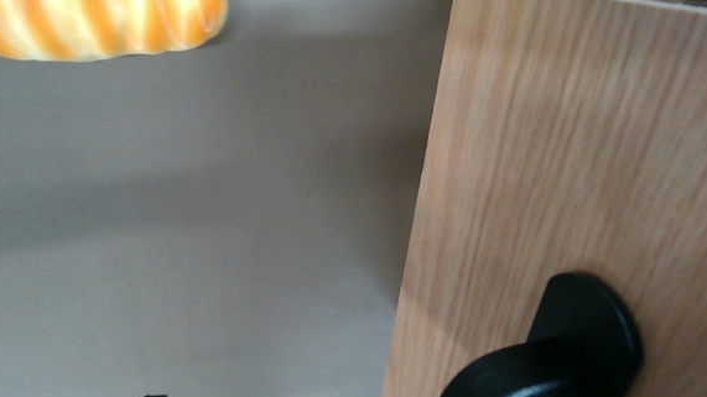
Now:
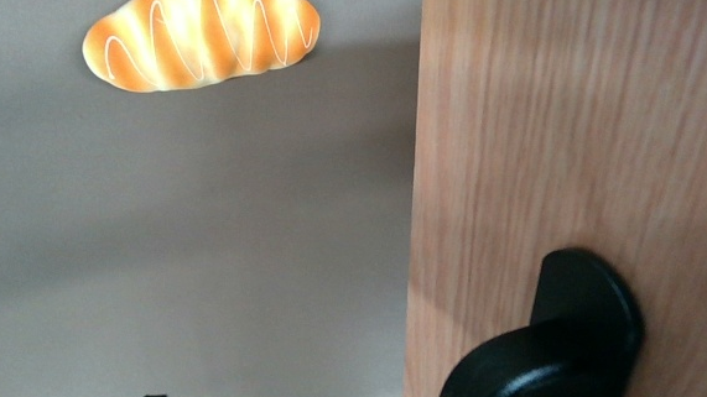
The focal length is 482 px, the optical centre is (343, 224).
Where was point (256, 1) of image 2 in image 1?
out of view
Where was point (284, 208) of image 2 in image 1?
[187, 198]
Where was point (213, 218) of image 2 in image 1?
[107, 202]
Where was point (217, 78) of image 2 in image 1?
[103, 54]
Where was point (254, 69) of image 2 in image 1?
[147, 49]
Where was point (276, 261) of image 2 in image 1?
[178, 253]
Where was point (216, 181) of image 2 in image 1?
[111, 163]
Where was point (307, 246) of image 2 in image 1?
[212, 240]
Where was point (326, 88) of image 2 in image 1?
[236, 77]
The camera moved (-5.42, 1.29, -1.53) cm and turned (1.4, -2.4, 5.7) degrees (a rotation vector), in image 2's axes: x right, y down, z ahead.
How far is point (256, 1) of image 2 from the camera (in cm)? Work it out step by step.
Match in image 1: out of view, so can't triangulate
Depth ≈ 27.1 cm
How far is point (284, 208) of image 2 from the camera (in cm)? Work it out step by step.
Match in image 1: (187, 198)
Lens distortion: small
With the camera's turn undone = (187, 198) rotated by (-1.4, 2.4, -5.7) degrees = (208, 224)
Parallax in x = 208 - 284 = -76 px
Pixels from centre = 208 - 343 = -135 px
Depth = (focal length · move right - pixels from centre · move ahead) / parallax = (482 · (-5.42) - (-135) · (-1.53)) / (-76) = (-2612.44 - 206.55) / (-76) = -2818.99 / (-76) = 37.1 cm
